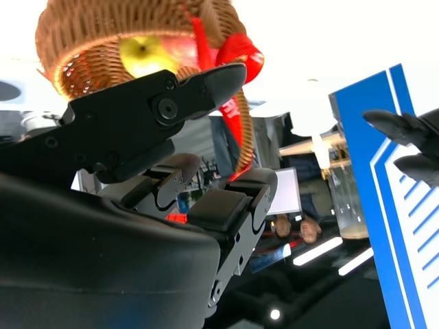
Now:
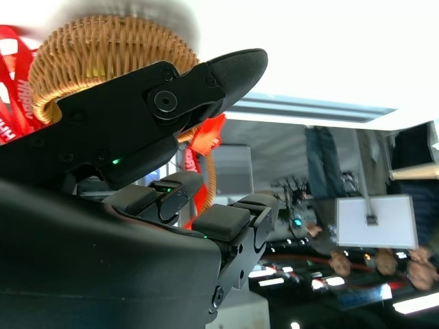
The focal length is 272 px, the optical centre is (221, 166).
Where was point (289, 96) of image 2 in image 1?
hidden
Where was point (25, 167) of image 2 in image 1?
on the gripper
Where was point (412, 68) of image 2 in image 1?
[271, 72]
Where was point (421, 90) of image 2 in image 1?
[283, 87]
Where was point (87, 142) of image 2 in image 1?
on the gripper
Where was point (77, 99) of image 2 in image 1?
on the gripper
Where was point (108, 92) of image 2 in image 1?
on the gripper
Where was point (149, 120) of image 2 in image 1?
on the gripper
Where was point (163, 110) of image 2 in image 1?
on the gripper
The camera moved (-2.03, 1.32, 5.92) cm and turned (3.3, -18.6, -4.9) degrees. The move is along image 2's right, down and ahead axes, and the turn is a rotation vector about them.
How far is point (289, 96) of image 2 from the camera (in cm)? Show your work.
In image 1: hidden, so can't triangulate
Depth: about 46.3 cm
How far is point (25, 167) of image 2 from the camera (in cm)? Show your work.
In image 1: it moves with the camera, so can't triangulate
Depth: about 6.4 cm
